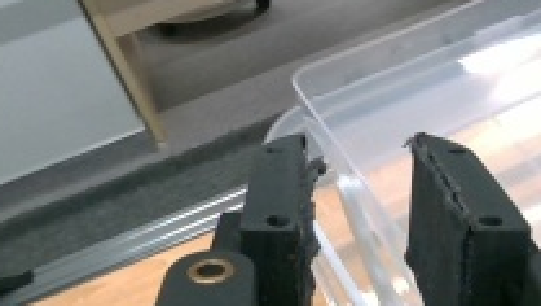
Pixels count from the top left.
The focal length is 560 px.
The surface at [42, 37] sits 1.3m from the camera.
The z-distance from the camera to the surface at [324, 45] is 1.7m.
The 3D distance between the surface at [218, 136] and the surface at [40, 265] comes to 0.5m.
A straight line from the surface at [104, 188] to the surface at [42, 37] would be 0.4m long.
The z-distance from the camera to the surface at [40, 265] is 1.3m.
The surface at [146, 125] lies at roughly 1.5m from the camera.
